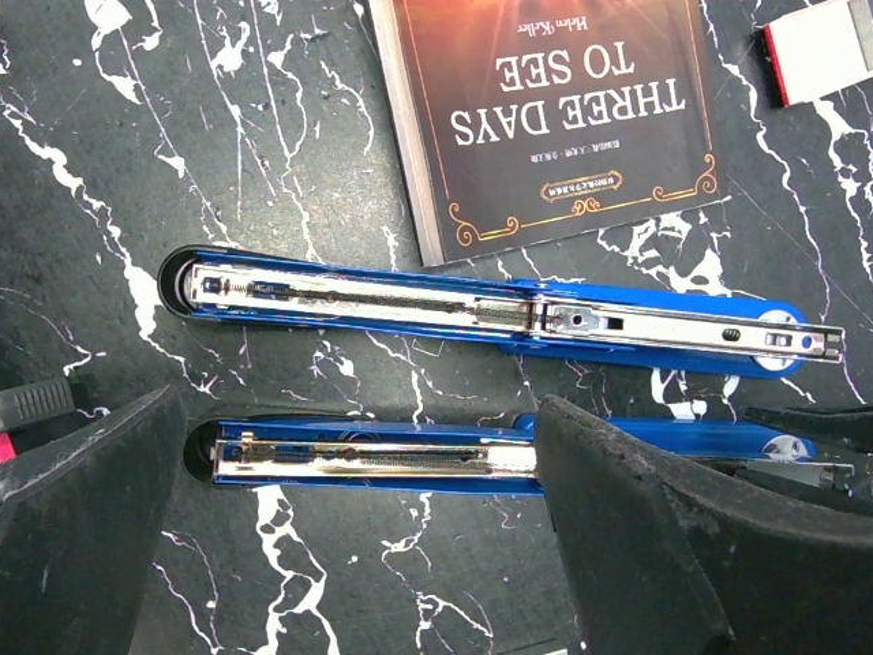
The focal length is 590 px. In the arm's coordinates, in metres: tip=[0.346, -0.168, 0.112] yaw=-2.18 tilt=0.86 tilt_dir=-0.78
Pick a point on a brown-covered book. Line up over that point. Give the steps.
Brown-covered book: pixel (550, 89)
Going straight down, the gripper lands at: (313, 368)
Error right in the picture ≈ 0.096 m
Error up in the picture ≈ 0.116 m
Picture right, in the arm's axes = (cos(yaw), sin(yaw)) = (cos(-2.18), sin(-2.18)) = (-0.572, -0.820)
Picture up, in the arm's axes = (-sin(yaw), cos(yaw)) = (0.820, -0.572)
Move = error right · picture right + error up · picture up = 0.096 · (-0.572, -0.820) + 0.116 · (0.820, -0.572) = (0.040, -0.145) m
Target = tip + move = (0.346, -0.168) + (0.040, -0.145) = (0.386, -0.313) m
Distance to move = √(0.040² + (-0.145)²) = 0.150 m
Lined up already (within 0.02 m)? 0.150 ≥ 0.02, so no
